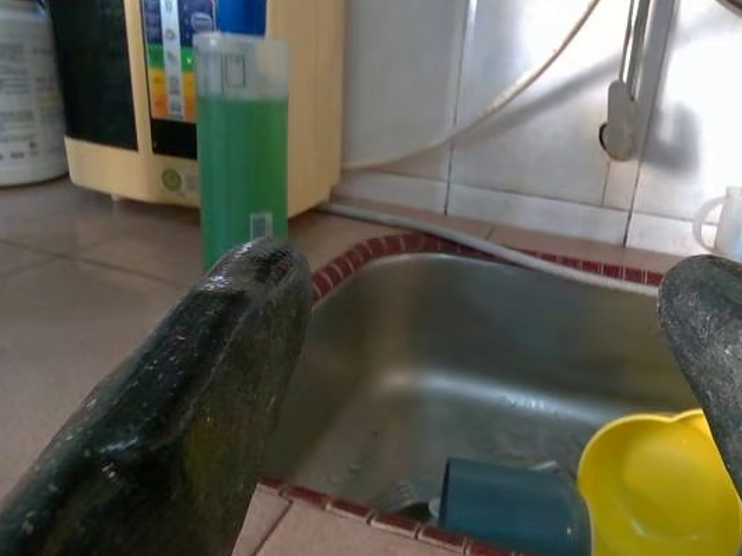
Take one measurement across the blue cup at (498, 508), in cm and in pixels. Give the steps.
Physical size ~ 9.5 cm
Endpoints: (441, 499), (590, 523)
Size in pixels = sqrt((590 - 441)**2 + (523 - 499)**2) = 151 px
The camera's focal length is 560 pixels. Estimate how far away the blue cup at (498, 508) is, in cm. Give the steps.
Depth = focal length * physical size / size in pixels = 560 * 9.5 / 151 = 35.2 cm
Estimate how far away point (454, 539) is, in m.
0.22
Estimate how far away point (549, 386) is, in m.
0.53
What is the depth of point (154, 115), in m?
0.47
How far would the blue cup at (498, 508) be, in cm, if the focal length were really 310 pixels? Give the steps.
Depth = focal length * physical size / size in pixels = 310 * 9.5 / 151 = 19.5 cm
